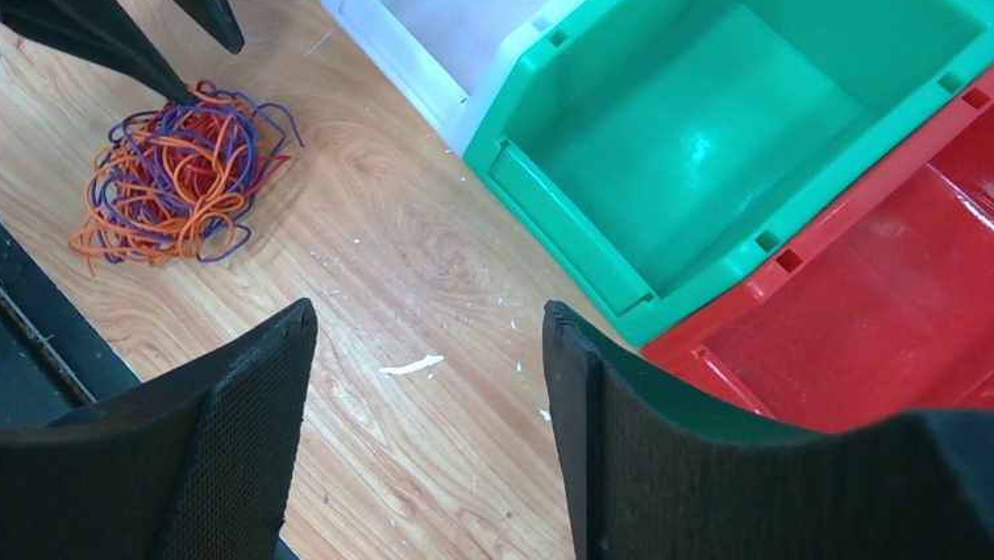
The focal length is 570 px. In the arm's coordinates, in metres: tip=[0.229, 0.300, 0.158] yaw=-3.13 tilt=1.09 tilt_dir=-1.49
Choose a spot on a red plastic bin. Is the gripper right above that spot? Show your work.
Red plastic bin: at (863, 332)
Where the gripper would land: (482, 339)
Error right in the picture ≈ 0.179 m
Error up in the picture ≈ 0.002 m
Picture right, in the arm's axes = (cos(yaw), sin(yaw)) = (cos(-3.13), sin(-3.13)) = (-1.000, -0.012)
Picture up, in the arm's axes = (-sin(yaw), cos(yaw)) = (0.012, -1.000)
Move = error right · picture right + error up · picture up = 0.179 · (-1.000, -0.012) + 0.002 · (0.012, -1.000) = (-0.179, -0.004) m
New position = tip + move = (0.229, 0.300) + (-0.179, -0.004) = (0.050, 0.296) m
Length of the move = √((-0.179)² + (-0.004)²) = 0.179 m
Lined up (within 0.02 m)? 0.179 ≥ 0.02, so no
